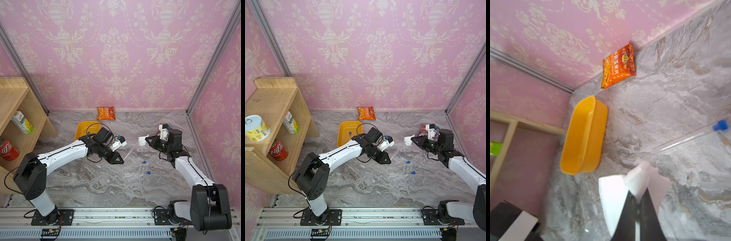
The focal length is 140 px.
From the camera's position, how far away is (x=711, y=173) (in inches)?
7.72

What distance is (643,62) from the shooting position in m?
0.421

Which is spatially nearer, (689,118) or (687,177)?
(687,177)

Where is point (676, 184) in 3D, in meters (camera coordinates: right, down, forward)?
(0.126, 0.112, 0.237)

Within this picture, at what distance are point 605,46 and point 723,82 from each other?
43.4 cm

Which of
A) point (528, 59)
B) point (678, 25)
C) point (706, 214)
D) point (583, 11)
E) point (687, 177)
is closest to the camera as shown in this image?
point (706, 214)

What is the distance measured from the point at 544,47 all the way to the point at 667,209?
697mm

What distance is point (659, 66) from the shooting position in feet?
1.179

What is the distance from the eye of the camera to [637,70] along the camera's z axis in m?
0.437

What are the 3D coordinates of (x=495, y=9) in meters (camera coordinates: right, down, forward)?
(-0.364, -0.337, 0.515)

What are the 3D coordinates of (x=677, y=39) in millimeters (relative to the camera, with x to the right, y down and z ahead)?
(182, -205, 334)

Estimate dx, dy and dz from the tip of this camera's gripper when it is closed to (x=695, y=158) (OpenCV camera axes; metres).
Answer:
(0.136, 0.016, 0.129)

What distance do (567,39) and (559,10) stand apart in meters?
0.109

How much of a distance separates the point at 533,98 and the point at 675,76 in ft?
2.500

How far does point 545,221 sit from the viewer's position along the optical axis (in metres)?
0.640

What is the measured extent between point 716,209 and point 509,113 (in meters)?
0.869

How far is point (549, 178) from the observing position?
2.462ft

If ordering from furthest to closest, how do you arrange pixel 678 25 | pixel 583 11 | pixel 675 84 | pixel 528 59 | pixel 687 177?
pixel 528 59
pixel 583 11
pixel 678 25
pixel 675 84
pixel 687 177

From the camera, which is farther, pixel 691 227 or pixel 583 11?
pixel 583 11

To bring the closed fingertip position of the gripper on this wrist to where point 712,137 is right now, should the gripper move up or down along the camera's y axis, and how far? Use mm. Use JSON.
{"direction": "up", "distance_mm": 21}

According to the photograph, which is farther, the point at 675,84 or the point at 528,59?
the point at 528,59

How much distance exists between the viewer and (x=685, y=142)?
0.801 ft

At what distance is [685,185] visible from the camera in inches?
8.85

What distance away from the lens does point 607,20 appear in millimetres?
429

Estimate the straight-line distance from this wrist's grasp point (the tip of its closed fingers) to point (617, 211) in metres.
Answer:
0.033

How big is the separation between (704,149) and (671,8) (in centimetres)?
36.0

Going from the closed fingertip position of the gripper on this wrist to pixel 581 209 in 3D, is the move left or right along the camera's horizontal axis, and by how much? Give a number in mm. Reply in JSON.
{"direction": "left", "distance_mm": 106}
